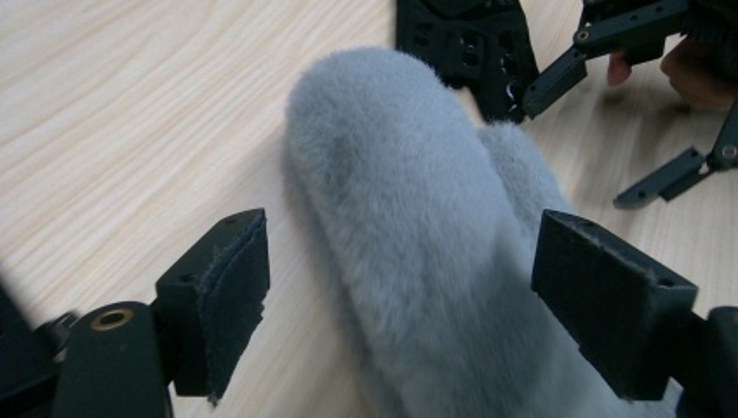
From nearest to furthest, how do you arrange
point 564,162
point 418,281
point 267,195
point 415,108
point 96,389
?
1. point 96,389
2. point 418,281
3. point 415,108
4. point 267,195
5. point 564,162

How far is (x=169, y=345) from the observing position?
64 millimetres

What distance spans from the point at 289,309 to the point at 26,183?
0.14 m

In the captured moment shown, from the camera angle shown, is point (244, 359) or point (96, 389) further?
point (244, 359)

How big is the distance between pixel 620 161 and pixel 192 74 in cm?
26.7

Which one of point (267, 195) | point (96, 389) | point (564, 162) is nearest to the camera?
point (96, 389)

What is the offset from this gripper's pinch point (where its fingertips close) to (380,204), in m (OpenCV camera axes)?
(-0.006, -0.009, 0.025)

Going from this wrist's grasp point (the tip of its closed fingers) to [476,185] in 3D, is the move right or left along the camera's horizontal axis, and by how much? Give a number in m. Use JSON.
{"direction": "right", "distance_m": 0.027}

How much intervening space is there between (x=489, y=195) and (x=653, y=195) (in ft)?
0.35

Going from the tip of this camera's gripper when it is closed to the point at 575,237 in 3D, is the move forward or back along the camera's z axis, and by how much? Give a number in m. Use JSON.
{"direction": "back", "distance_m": 0.029}

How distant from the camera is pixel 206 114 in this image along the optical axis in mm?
212

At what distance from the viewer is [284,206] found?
0.628 ft

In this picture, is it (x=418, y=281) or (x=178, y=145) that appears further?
(x=178, y=145)

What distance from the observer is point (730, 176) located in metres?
0.24

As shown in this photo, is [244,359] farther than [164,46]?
No

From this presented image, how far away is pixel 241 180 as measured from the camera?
0.20 meters

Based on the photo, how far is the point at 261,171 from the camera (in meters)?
0.20

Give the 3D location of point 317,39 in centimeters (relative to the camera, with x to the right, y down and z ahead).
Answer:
(-3.5, -11.4, 25.3)

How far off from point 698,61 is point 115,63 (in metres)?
0.34

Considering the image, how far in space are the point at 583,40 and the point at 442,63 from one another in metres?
0.08

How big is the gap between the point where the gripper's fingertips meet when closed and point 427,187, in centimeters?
2.9

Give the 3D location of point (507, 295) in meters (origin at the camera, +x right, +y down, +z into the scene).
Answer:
(0.043, 0.027, 0.118)

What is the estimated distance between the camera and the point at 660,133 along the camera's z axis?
25.0 centimetres

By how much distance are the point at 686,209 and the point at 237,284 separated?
0.848ft

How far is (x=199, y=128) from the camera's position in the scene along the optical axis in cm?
20.7

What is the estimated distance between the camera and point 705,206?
0.23m

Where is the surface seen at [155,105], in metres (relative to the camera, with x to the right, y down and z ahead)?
(-0.120, -0.058, 0.211)
